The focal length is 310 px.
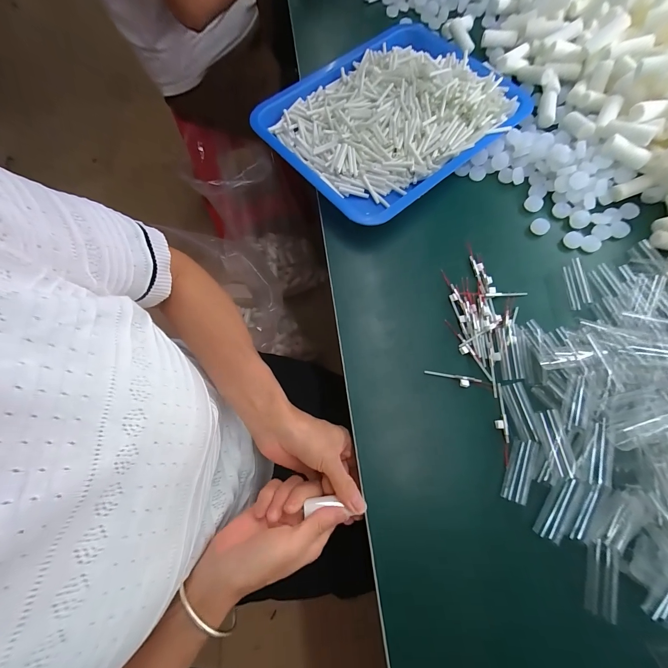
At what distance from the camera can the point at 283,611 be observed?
879 mm

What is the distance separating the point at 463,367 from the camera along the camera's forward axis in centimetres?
33.8

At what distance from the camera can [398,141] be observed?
41.4cm

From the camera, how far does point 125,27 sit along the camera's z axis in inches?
25.89

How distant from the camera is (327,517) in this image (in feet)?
0.922

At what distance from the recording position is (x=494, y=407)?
1.057 feet

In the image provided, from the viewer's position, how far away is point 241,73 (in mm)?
718

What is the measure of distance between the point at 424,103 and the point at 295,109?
0.182 metres

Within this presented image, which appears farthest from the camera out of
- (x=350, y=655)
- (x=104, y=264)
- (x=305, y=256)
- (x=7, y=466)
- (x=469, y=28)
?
(x=305, y=256)

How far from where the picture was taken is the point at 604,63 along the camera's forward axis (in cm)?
42.4

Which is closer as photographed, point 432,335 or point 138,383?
point 138,383

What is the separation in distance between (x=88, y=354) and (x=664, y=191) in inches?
24.94

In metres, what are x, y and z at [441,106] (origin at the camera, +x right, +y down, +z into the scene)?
(0.143, -0.304, 0.411)

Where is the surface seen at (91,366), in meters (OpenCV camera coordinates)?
(-0.151, 0.020, 0.193)

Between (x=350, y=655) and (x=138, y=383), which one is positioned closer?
(x=138, y=383)

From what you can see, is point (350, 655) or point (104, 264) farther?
point (350, 655)

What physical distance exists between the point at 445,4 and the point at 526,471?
74.3cm

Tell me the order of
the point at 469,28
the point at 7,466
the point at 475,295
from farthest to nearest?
1. the point at 469,28
2. the point at 475,295
3. the point at 7,466

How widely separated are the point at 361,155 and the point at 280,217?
2.453 feet

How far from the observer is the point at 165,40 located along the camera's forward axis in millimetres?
641

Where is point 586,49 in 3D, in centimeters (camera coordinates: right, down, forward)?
(36.4, -41.1, 44.6)

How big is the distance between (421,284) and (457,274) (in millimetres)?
47

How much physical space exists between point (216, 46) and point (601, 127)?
725 millimetres
